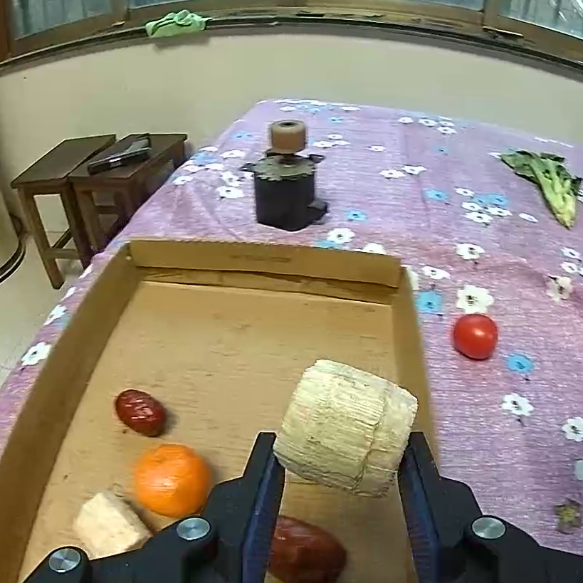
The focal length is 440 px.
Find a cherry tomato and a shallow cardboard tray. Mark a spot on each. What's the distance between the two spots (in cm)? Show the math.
Cherry tomato: at (473, 332), depth ≈ 27.7 cm
Shallow cardboard tray: at (216, 329), depth ≈ 28.3 cm
Difference across the image ≈ 16.9 cm
Depth difference = 28.3 − 27.7 = 0.6 cm
Straight-line distance = √(difference across the image² + depth difference²) = √(16.9² + 0.6²) = 16.9 cm
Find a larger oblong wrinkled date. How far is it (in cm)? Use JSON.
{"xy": [307, 557], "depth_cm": 16.2}
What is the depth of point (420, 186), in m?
0.470
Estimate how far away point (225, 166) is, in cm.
46.1
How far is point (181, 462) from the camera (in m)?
0.182
